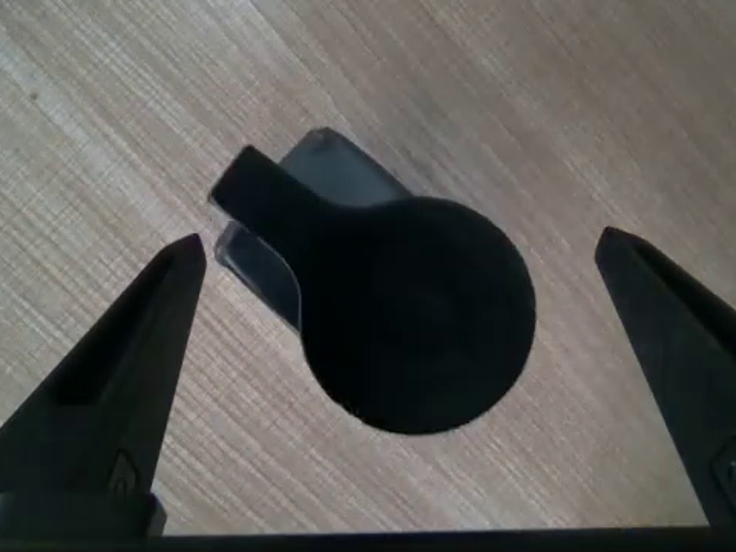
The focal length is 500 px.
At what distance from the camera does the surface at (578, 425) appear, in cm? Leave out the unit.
21.0
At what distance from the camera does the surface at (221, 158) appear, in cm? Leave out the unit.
18.2
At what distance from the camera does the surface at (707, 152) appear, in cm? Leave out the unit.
20.7
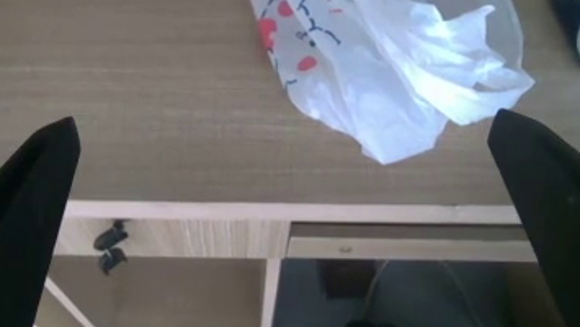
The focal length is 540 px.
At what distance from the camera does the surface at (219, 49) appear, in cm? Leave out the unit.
47.4
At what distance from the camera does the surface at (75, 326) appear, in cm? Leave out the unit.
82.3
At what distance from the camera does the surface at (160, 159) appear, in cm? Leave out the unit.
40.8
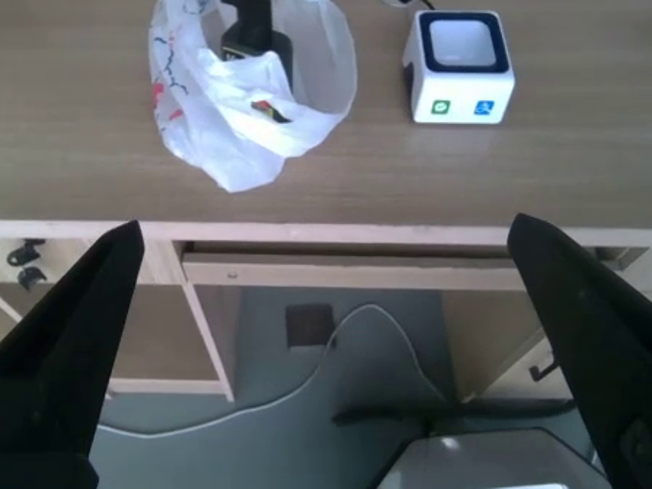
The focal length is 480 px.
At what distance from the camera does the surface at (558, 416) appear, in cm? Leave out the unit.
107.2
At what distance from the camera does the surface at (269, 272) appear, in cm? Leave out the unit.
53.8
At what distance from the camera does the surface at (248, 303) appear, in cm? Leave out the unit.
114.6
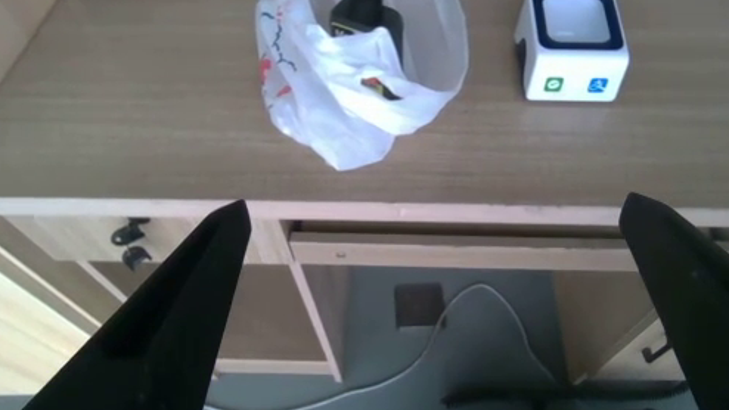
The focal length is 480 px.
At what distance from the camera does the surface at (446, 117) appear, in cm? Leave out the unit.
49.9
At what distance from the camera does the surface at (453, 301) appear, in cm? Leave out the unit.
110.6
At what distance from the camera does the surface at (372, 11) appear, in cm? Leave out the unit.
42.6
